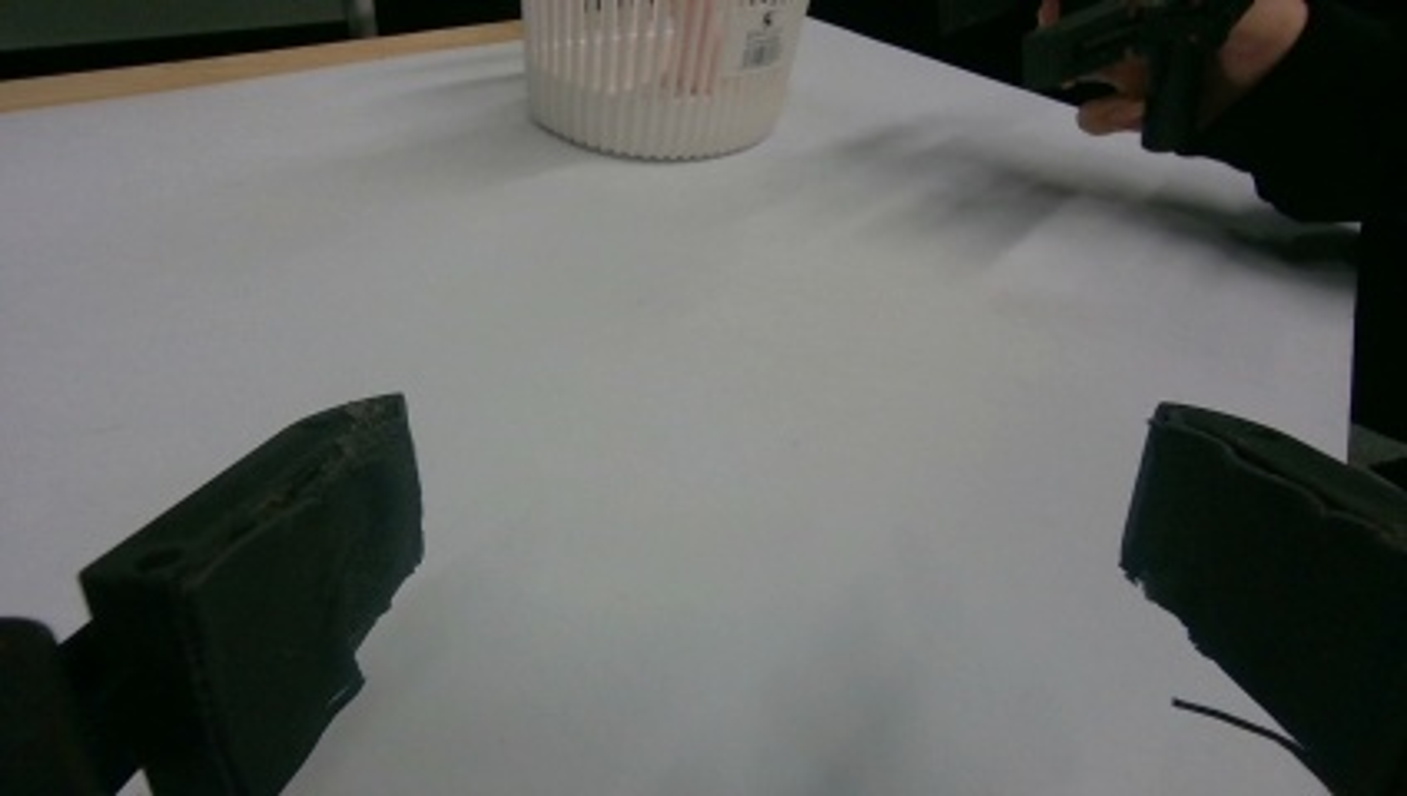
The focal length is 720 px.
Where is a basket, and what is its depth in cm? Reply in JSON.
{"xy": [665, 74], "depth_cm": 33.6}
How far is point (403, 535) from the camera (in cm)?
8.5
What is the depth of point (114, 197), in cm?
27.1
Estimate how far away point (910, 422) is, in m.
0.239
